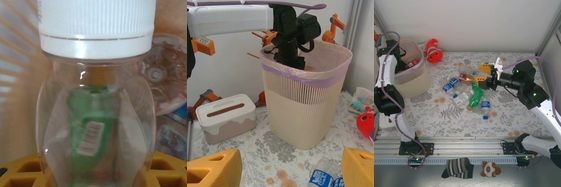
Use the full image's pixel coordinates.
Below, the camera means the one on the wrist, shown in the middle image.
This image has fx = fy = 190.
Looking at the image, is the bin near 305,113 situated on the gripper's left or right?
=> right
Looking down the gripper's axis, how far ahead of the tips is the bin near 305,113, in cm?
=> 37.5
